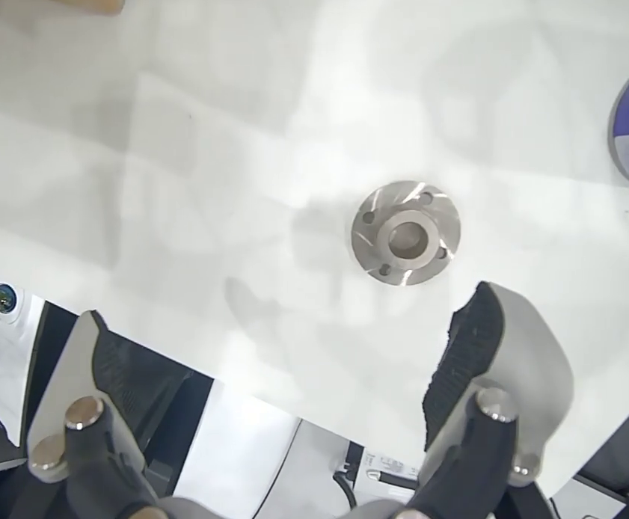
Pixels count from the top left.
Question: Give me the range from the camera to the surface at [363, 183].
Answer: Its depth is about 0.200 meters.

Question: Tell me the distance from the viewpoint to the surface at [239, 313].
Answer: The surface at [239, 313] sits about 0.229 meters away.

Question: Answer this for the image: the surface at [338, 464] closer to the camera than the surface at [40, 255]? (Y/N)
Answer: N.

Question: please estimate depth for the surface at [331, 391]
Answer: It's roughly 0.232 meters from the lens.

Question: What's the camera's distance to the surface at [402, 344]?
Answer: The surface at [402, 344] sits about 0.216 meters away.

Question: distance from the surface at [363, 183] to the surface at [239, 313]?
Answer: ~0.111 meters

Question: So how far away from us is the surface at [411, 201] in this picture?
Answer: 0.198 meters.

